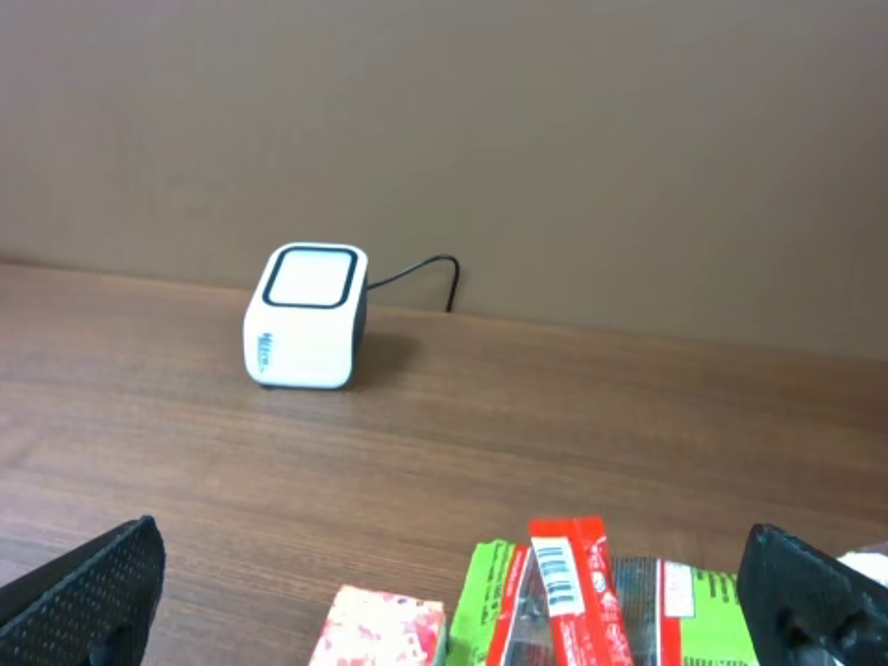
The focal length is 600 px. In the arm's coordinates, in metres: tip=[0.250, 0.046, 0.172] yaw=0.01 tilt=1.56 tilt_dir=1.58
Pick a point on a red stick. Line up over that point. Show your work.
Red stick: pixel (568, 591)
Spot straight below the gripper: below the picture
Offset right in the picture ≈ 0.052 m
Offset up in the picture ≈ 0.104 m
Picture right, in the arm's axes = (cos(yaw), sin(yaw)) = (cos(0.01), sin(0.01)) = (1.000, 0.010)
Picture up, in the arm's axes = (-sin(yaw), cos(yaw)) = (-0.010, 1.000)
Move = offset right * picture right + offset up * picture up = 0.052 * (1.000, 0.010) + 0.104 * (-0.010, 1.000) = (0.051, 0.105) m
Target = tip + move = (0.250, 0.046) + (0.051, 0.105) = (0.301, 0.151) m
Length of the move = sqrt(0.051^2 + 0.105^2) = 0.117 m
Lined up to begin with (within 0.02 m)? 0.117 >= 0.02, so no
